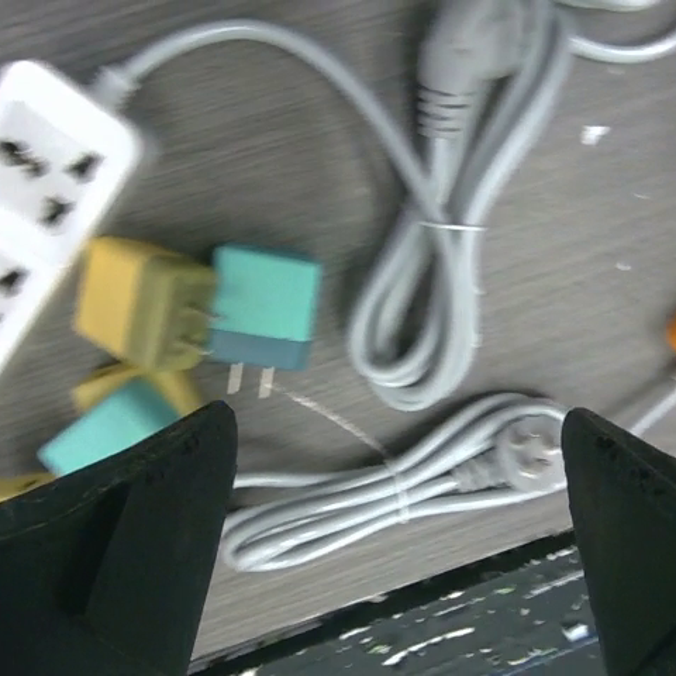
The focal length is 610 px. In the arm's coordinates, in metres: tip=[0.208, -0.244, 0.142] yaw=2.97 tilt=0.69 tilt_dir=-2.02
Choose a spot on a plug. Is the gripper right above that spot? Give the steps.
Plug: at (147, 288)
Going straight down, the gripper lands at: (345, 334)
Offset right in the picture ≈ -0.071 m
Offset up in the picture ≈ 0.024 m
Picture right, in the arm's axes = (cos(yaw), sin(yaw)) = (cos(2.97), sin(2.97)) = (-0.985, 0.171)
Picture up, in the arm's axes = (-sin(yaw), cos(yaw)) = (-0.171, -0.985)
Move = offset right × picture right + offset up × picture up = -0.071 × (-0.985, 0.171) + 0.024 × (-0.171, -0.985) = (0.066, -0.036) m
Target = tip + move = (0.208, -0.244) + (0.066, -0.036) = (0.274, -0.280) m
Length of the move = √(0.066² + (-0.036)²) = 0.075 m
Lined up (within 0.02 m)? 0.075 ≥ 0.02, so no
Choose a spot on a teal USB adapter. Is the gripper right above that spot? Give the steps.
Teal USB adapter: at (268, 278)
Going straight down, the gripper lands at: (345, 334)
Offset right in the picture ≈ -0.030 m
Offset up in the picture ≈ 0.024 m
Picture right, in the arm's axes = (cos(yaw), sin(yaw)) = (cos(2.97), sin(2.97)) = (-0.985, 0.171)
Picture up, in the arm's axes = (-sin(yaw), cos(yaw)) = (-0.171, -0.985)
Move = offset right × picture right + offset up × picture up = -0.030 × (-0.985, 0.171) + 0.024 × (-0.171, -0.985) = (0.025, -0.029) m
Target = tip + move = (0.208, -0.244) + (0.025, -0.029) = (0.233, -0.273) m
Length of the move = √(0.025² + (-0.029)²) = 0.038 m
Lined up (within 0.02 m)? 0.038 ≥ 0.02, so no
